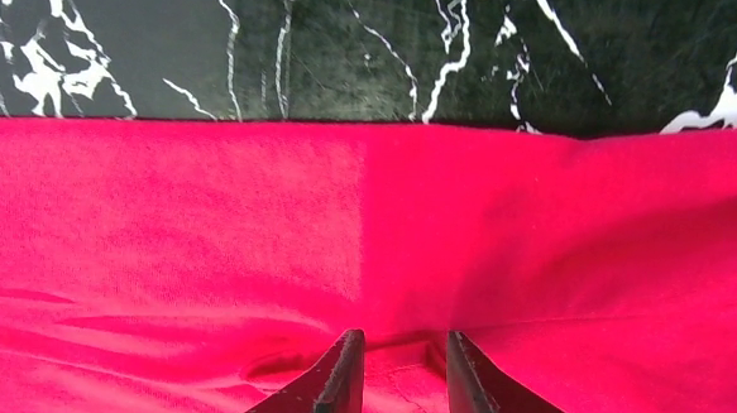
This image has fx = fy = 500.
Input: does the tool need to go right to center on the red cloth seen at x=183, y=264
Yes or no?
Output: no
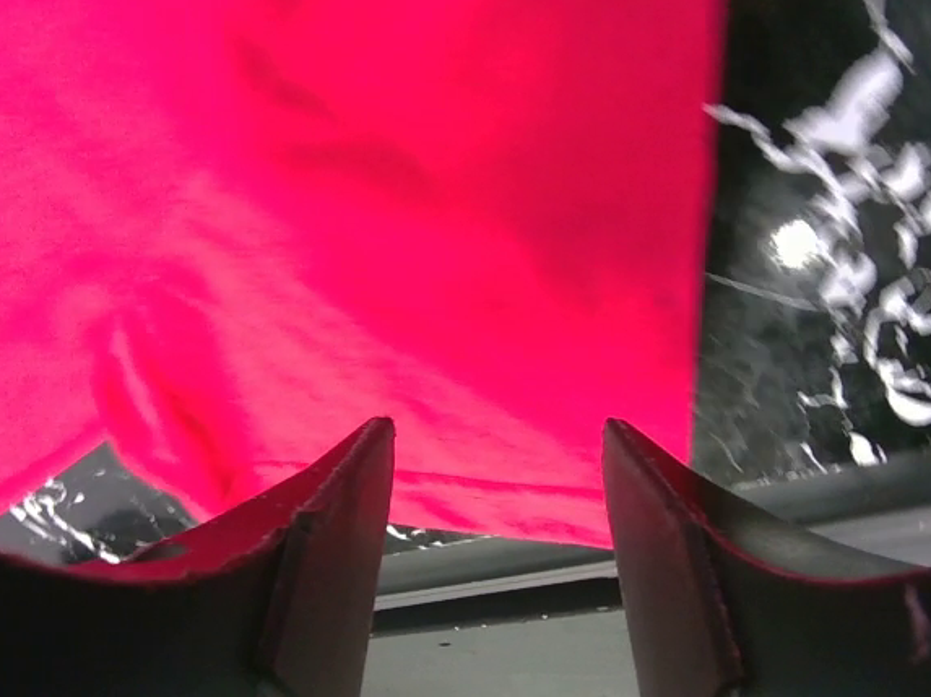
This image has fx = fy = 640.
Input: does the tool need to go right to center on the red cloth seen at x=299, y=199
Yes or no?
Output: no
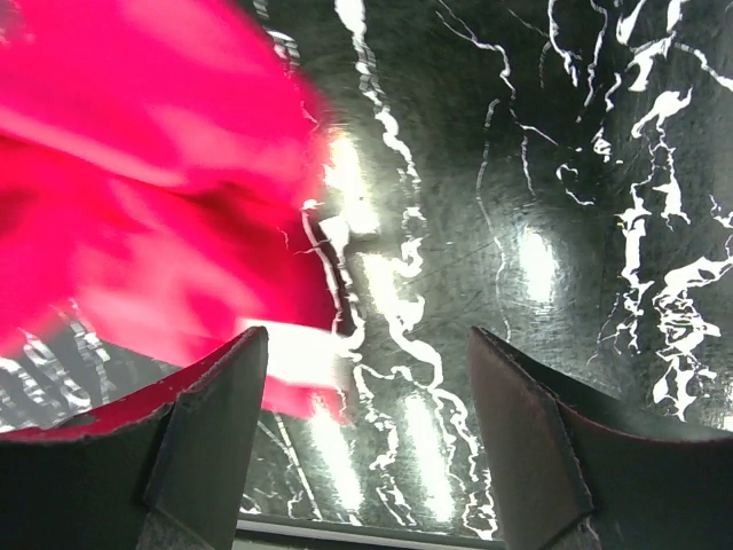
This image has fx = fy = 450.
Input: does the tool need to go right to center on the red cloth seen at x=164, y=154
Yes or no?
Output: no
